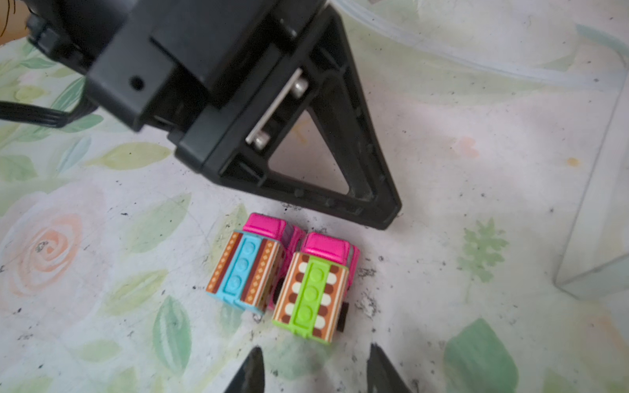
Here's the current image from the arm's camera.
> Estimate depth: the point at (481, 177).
16.2 cm
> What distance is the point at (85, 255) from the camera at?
16.2 cm
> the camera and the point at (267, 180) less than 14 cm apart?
Yes
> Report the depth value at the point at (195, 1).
6.3 cm
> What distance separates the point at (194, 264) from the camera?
15.2 cm
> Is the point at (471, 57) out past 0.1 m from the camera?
Yes
